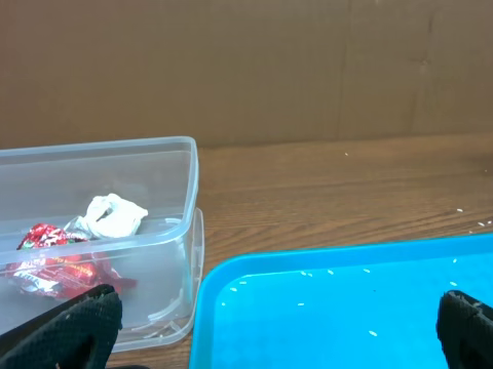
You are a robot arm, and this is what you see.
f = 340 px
- gripper advance to level with the white tissue: 24.4 centimeters
- the white tissue left-right offset from the jaws: left 18.5 centimeters
- the red wrapper depth along approach from the fingertips: 10.9 centimeters
- L/R of the red wrapper w.r.t. gripper: left
